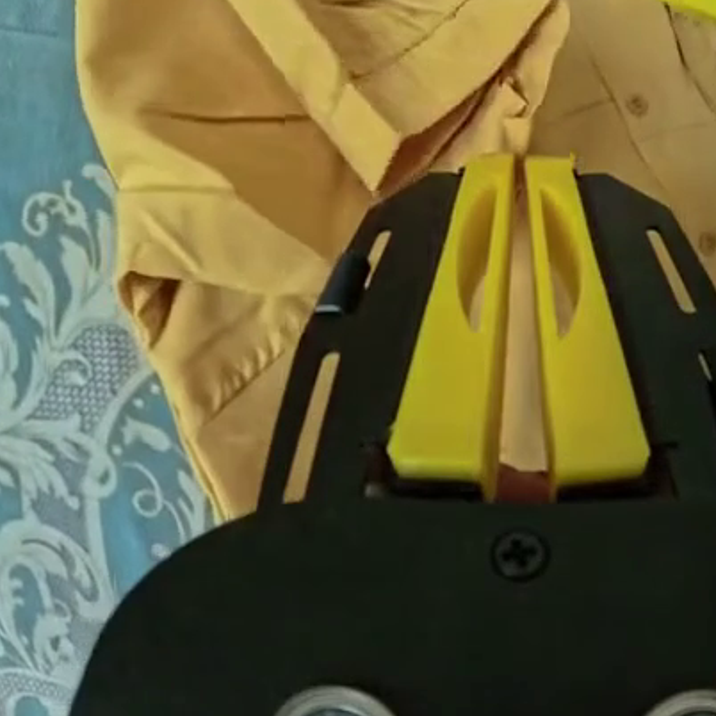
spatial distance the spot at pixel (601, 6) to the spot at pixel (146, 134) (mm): 321
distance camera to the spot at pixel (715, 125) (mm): 283
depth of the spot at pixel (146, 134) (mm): 187
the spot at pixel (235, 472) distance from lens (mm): 199
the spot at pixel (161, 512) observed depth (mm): 211
